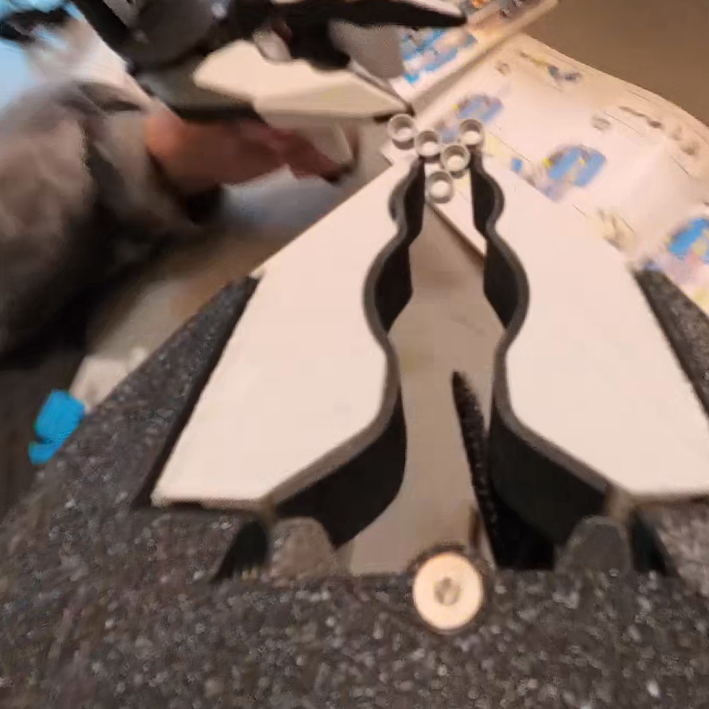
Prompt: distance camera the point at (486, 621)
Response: about 2.2in

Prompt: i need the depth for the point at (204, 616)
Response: about 2.3in

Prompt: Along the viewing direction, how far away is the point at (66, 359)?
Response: about 17.5in

